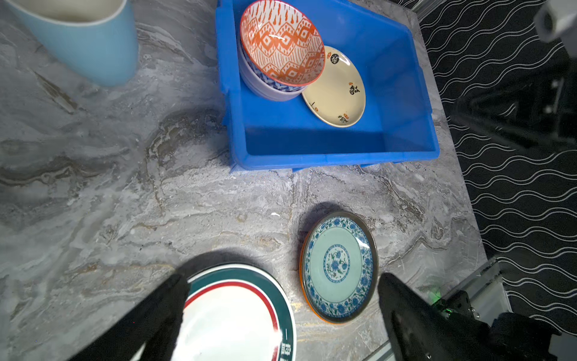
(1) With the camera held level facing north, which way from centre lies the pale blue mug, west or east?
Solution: west
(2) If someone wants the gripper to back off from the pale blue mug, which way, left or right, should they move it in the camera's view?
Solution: right
